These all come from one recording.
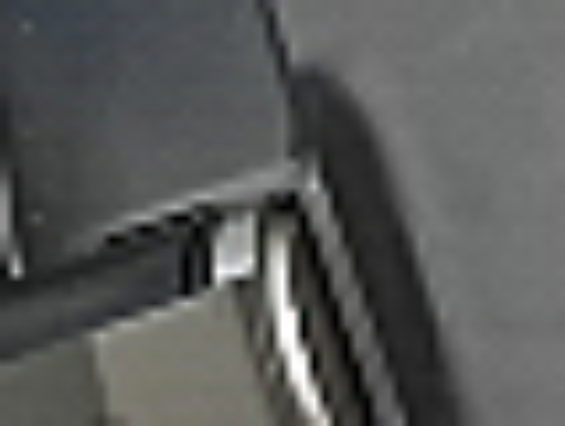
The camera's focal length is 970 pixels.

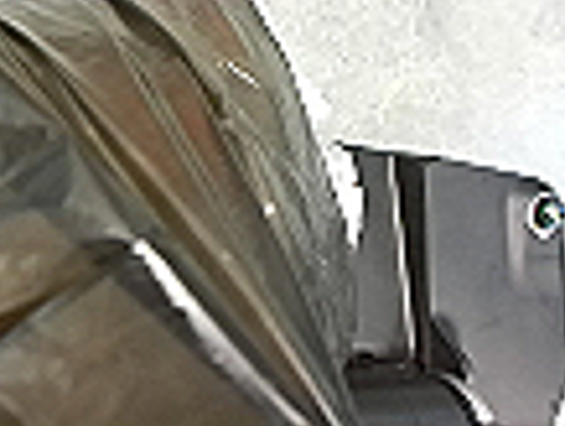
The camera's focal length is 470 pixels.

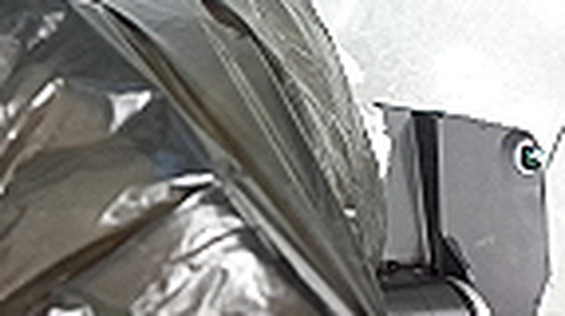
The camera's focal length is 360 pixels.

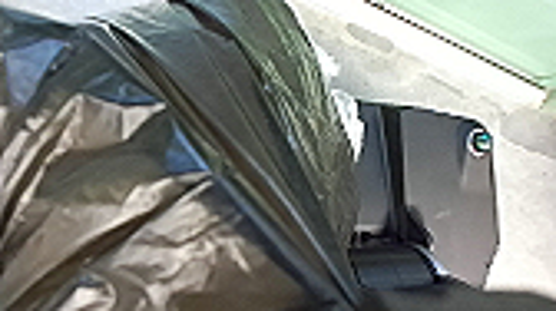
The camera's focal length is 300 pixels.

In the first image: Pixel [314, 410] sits 13.7 inches from the camera.
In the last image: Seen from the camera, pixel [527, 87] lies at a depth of 40.9 inches.
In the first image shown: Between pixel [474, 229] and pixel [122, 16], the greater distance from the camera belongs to pixel [122, 16].
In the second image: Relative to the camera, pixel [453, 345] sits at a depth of 22.2 inches.
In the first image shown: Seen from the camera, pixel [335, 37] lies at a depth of 16.6 inches.
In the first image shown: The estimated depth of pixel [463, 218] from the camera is 15.8 inches.
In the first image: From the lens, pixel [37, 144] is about 19.9 inches away.
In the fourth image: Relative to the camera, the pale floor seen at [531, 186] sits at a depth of 41.1 inches.
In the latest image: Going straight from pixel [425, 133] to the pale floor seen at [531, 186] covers 30.4 inches.
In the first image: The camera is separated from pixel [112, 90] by 19.1 inches.
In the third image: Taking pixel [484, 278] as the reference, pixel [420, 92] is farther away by 14.0 inches.
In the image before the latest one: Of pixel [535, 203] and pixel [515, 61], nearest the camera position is pixel [535, 203].
